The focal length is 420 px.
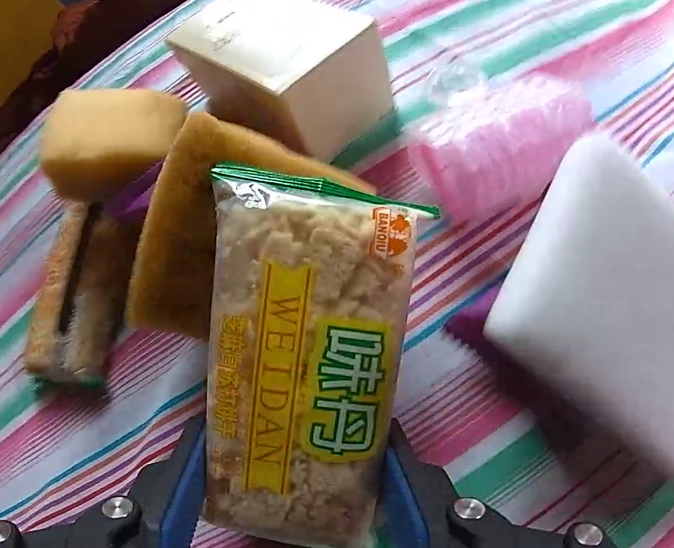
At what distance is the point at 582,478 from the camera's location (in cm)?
10.3

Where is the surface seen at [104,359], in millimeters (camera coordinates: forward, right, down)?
(161, -101, 36)

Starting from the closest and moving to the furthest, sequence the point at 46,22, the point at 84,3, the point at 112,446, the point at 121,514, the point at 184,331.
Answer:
the point at 121,514 → the point at 184,331 → the point at 112,446 → the point at 84,3 → the point at 46,22

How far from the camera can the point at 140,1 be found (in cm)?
28.5

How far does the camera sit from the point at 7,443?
159 millimetres

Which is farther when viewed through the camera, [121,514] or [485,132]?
[485,132]

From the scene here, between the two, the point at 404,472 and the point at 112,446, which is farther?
the point at 112,446

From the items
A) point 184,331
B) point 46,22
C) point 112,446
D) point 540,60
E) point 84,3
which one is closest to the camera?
point 184,331

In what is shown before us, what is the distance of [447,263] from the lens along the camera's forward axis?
143 mm

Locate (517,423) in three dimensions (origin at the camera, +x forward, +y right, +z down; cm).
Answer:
(11.6, 5.7, 4.5)

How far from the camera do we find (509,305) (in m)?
0.083

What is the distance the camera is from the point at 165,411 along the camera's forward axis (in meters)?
0.147

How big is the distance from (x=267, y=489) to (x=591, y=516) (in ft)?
0.331

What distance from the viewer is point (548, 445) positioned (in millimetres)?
111

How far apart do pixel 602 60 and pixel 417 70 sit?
0.101 m

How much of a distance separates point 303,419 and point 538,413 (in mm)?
74

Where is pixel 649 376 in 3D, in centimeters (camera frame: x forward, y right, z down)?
(7.6, 7.4, 2.1)

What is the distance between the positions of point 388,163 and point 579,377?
115 millimetres

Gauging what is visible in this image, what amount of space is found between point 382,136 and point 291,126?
0.141 feet

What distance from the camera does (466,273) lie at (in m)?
0.139

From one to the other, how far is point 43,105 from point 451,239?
2.025 feet

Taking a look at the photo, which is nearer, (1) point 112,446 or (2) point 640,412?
(2) point 640,412

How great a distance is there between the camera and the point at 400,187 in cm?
16.0
